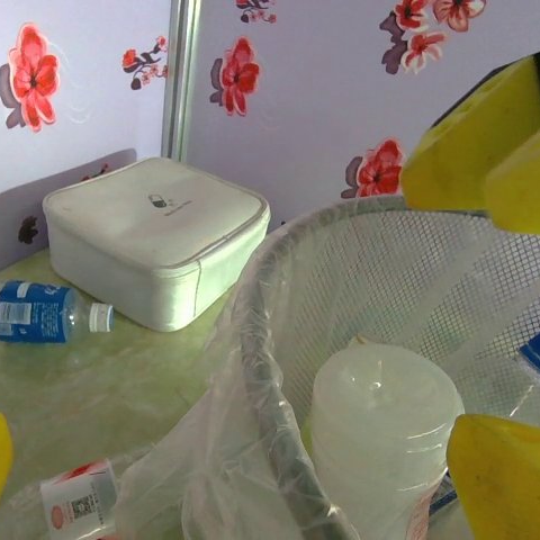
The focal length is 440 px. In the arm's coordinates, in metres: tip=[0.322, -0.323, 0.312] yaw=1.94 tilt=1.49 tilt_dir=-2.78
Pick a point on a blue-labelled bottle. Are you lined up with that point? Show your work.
Blue-labelled bottle: at (32, 312)
Going straight down, the gripper lands at: (206, 510)
Error right in the image ≈ -0.171 m
Error up in the image ≈ 0.281 m
Image right, in the arm's axes = (cos(yaw), sin(yaw)) = (cos(1.94), sin(1.94)) = (-0.361, 0.933)
Image up, in the arm's axes = (-sin(yaw), cos(yaw)) = (-0.933, -0.361)
Move = error right × image right + error up × image up = -0.171 × (-0.361, 0.933) + 0.281 × (-0.933, -0.361) = (-0.200, -0.261) m
Target = tip + move = (0.322, -0.323) + (-0.200, -0.261) = (0.122, -0.584) m
Length of the move = √((-0.200)² + (-0.261)²) = 0.329 m
Lined up (within 0.02 m)? 0.329 ≥ 0.02, so no
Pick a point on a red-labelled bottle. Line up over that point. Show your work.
Red-labelled bottle: at (78, 505)
Going straight down, the gripper lands at: (206, 510)
Error right in the image ≈ -0.070 m
Error up in the image ≈ 0.093 m
Image right, in the arm's axes = (cos(yaw), sin(yaw)) = (cos(1.94), sin(1.94)) = (-0.361, 0.933)
Image up, in the arm's axes = (-sin(yaw), cos(yaw)) = (-0.933, -0.361)
Move = error right × image right + error up × image up = -0.070 × (-0.361, 0.933) + 0.093 × (-0.933, -0.361) = (-0.061, -0.099) m
Target = tip + move = (0.322, -0.323) + (-0.061, -0.099) = (0.261, -0.422) m
Length of the move = √((-0.061)² + (-0.099)²) = 0.116 m
Lined up before moving (within 0.02 m)? 0.116 ≥ 0.02, so no
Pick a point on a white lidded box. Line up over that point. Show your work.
White lidded box: at (158, 236)
Going straight down, the gripper lands at: (206, 510)
Error right in the image ≈ -0.061 m
Error up in the image ≈ 0.391 m
Image right, in the arm's axes = (cos(yaw), sin(yaw)) = (cos(1.94), sin(1.94)) = (-0.361, 0.933)
Image up, in the arm's axes = (-sin(yaw), cos(yaw)) = (-0.933, -0.361)
Move = error right × image right + error up × image up = -0.061 × (-0.361, 0.933) + 0.391 × (-0.933, -0.361) = (-0.343, -0.198) m
Target = tip + move = (0.322, -0.323) + (-0.343, -0.198) = (-0.021, -0.521) m
Length of the move = √((-0.343)² + (-0.198)²) = 0.396 m
Lined up before moving (within 0.02 m)? 0.396 ≥ 0.02, so no
